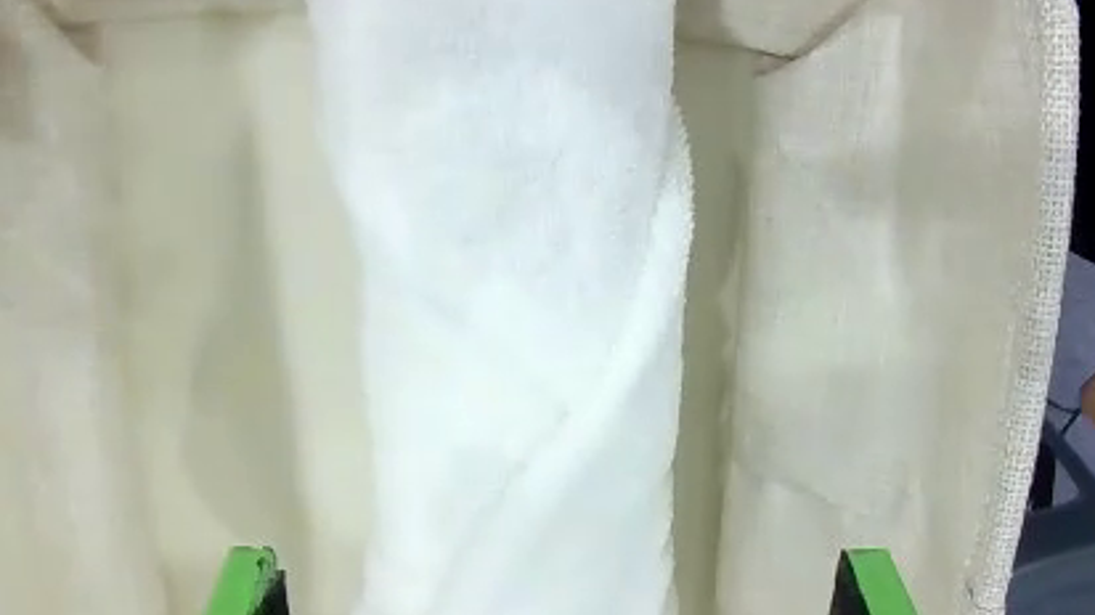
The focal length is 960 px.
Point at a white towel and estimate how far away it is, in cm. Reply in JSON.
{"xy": [499, 123], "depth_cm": 17.0}
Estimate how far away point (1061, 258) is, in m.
0.166
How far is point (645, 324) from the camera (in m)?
0.195
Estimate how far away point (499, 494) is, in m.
0.205
